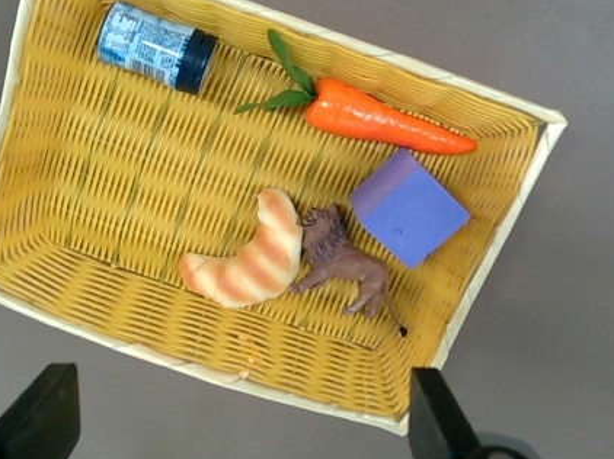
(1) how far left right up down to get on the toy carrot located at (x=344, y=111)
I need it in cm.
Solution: 6 cm to the right, 8 cm up
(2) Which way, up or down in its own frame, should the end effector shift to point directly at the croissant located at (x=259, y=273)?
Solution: Down
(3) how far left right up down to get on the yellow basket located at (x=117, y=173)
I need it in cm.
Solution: 13 cm to the left, 2 cm up
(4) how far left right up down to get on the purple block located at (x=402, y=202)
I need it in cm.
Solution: 10 cm to the right, 1 cm up
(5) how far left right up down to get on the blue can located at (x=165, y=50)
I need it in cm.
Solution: 7 cm to the left, 12 cm up
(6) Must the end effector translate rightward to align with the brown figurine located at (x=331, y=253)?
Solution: Yes
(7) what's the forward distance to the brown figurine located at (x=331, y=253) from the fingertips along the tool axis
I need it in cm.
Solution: 30 cm
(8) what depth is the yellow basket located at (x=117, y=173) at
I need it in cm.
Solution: 48 cm
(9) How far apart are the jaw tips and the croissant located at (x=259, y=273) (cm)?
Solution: 30 cm
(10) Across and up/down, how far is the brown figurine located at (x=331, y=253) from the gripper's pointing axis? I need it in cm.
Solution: 5 cm to the right, 4 cm down
